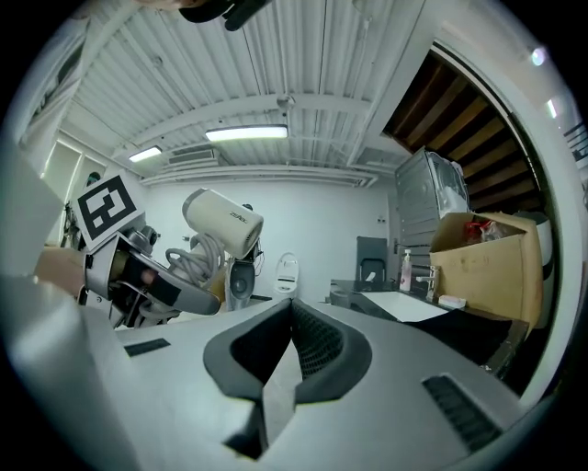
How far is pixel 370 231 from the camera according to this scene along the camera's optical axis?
2.576m

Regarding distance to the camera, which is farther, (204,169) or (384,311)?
(204,169)

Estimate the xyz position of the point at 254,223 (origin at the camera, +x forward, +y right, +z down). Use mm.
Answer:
(185, -55, -11)

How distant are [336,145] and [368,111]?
0.875 meters

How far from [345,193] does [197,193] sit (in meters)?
2.907

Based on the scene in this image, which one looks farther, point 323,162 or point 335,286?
point 323,162

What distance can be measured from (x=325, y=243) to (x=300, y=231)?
0.519 m

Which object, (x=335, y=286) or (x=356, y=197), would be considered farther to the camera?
(x=356, y=197)

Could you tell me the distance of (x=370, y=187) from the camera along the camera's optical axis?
2.733 m

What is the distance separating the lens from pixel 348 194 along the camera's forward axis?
2715mm

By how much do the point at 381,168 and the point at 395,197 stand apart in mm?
1013

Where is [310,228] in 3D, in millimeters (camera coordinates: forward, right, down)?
(2616, 325, -53)

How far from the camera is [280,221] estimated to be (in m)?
2.660

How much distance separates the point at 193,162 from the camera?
7.486 feet

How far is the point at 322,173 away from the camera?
243.0 centimetres

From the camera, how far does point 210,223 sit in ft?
0.559

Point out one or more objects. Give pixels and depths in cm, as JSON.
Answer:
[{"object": "hair dryer", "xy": [223, 221], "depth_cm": 17.2}]

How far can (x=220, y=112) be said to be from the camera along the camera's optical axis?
136.9 cm
